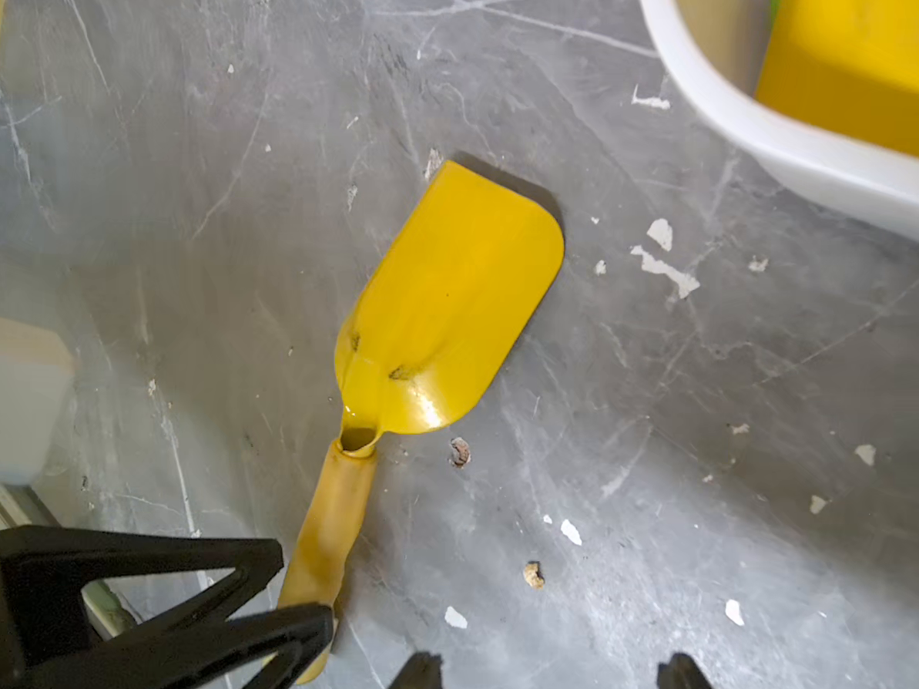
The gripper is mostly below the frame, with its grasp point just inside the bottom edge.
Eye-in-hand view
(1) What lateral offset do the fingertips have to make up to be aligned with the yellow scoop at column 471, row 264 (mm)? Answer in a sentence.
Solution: Relative to the jaws, the side-to-side position of the yellow scoop at column 471, row 264 is 24 millimetres to the left.
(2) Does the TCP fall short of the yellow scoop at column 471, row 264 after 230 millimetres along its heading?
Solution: no
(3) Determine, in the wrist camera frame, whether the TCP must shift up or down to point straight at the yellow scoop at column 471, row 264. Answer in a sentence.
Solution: To be aimed dead at the yellow scoop at column 471, row 264, I should move in my camera view up.
